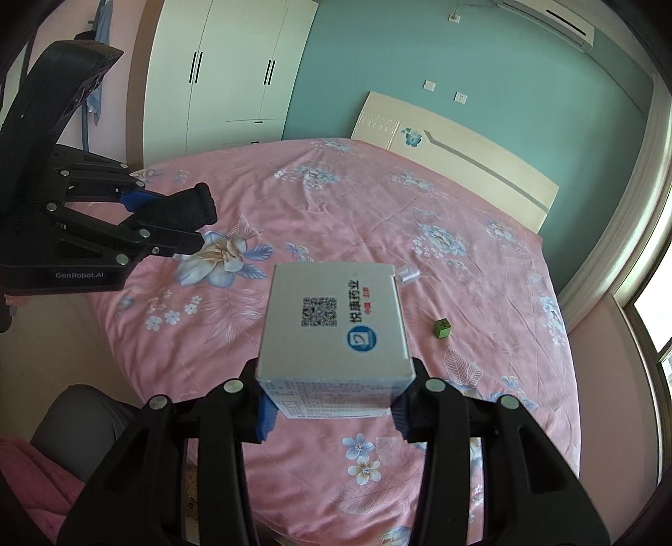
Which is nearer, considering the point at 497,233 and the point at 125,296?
the point at 125,296

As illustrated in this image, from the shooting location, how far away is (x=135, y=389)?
12.91 inches

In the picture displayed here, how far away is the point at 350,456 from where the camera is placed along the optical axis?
296mm

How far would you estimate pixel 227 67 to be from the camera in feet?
4.79

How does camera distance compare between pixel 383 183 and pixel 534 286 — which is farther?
pixel 383 183

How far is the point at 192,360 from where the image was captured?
342mm

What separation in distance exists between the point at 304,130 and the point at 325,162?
1.44 meters

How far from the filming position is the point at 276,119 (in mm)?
2301

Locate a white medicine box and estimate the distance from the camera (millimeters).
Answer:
(333,318), 73 millimeters

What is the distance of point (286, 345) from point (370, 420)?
0.35 metres

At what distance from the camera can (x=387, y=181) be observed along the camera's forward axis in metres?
1.31

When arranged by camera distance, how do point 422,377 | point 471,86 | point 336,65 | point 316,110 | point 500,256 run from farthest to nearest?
point 316,110 > point 336,65 > point 471,86 > point 500,256 > point 422,377

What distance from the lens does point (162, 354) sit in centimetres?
33.5

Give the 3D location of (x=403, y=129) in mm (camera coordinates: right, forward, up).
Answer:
(578, 1820, 1200)

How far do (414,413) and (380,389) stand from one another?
14 mm

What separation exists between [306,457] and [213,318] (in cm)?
27.5

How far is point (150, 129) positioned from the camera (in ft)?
4.29

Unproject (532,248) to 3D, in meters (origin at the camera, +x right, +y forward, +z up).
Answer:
(1.303, 1.307, 0.176)
